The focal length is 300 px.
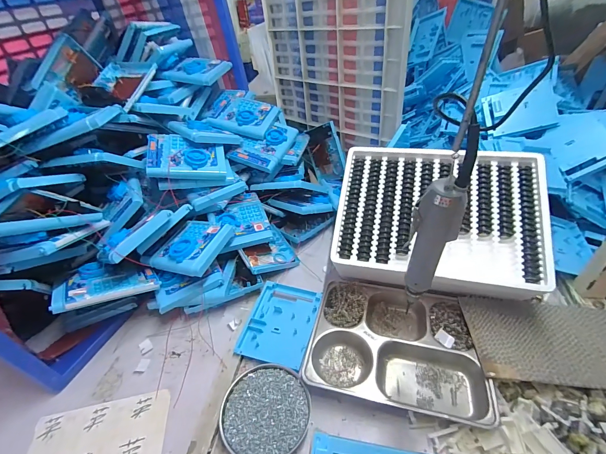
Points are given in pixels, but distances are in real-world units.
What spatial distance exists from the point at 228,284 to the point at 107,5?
3.029 feet

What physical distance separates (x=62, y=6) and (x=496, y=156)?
1123mm

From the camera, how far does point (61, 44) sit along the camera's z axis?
620 mm

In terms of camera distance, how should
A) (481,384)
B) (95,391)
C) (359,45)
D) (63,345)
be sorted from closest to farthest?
(481,384) < (95,391) < (63,345) < (359,45)

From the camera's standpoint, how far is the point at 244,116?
0.775m

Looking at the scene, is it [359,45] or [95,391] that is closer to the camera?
[95,391]

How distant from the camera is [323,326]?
1.807 feet

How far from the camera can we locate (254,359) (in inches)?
21.13

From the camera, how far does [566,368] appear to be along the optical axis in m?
0.454

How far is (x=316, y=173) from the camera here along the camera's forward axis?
943mm

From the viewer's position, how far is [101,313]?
1.985 ft

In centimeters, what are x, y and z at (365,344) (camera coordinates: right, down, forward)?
(10.7, 20.2, 51.1)

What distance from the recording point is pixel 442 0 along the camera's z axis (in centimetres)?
99.8

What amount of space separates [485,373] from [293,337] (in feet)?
1.016

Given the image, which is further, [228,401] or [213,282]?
[213,282]

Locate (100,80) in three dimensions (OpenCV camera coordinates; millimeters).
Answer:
(-483, -349, 710)

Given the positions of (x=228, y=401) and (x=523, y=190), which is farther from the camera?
(x=523, y=190)

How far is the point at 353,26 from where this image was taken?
664mm

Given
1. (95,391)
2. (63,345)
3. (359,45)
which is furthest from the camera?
(359,45)

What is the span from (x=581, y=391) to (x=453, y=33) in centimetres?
108.1

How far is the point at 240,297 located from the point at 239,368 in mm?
140

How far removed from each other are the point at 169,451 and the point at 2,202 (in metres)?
0.479

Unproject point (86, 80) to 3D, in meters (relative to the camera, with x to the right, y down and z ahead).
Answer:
(-0.502, -0.339, 0.692)
